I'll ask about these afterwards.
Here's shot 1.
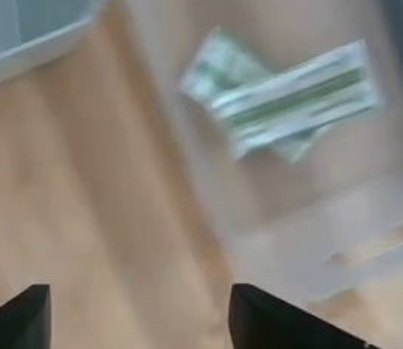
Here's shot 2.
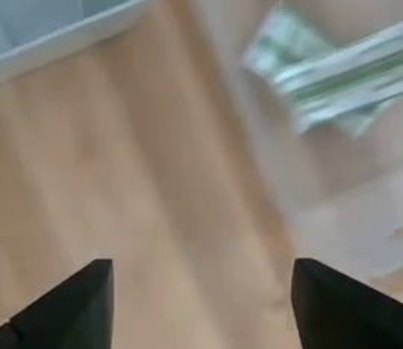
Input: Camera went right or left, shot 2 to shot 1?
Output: Right.
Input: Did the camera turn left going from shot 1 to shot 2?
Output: Yes.
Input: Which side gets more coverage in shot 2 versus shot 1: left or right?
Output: Left.
